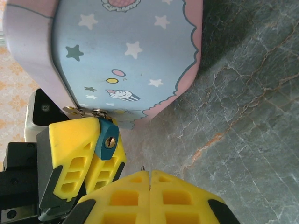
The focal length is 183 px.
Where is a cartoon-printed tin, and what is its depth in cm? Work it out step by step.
Position in the image: (135, 51)
Opposite edges: (20, 64), (199, 64)
Apparent span = 199 − 20 = 179 px
Actual span ≈ 7.7 cm
Depth = focal length × actual span ÷ apparent span = 183 × 7.7 ÷ 179 = 7.9 cm
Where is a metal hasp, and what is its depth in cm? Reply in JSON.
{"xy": [82, 111], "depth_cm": 13.2}
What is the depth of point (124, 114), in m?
0.137
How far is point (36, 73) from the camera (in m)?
0.084
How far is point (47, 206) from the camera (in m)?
0.130
